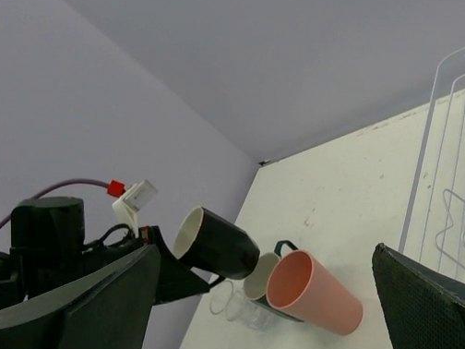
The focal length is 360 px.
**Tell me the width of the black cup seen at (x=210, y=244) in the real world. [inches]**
2.9 inches.

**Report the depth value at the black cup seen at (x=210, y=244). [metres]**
0.489 metres.

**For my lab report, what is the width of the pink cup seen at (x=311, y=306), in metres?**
0.073 metres.

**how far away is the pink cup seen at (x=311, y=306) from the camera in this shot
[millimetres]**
463 millimetres.

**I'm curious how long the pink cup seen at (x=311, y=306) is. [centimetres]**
14.1 centimetres.

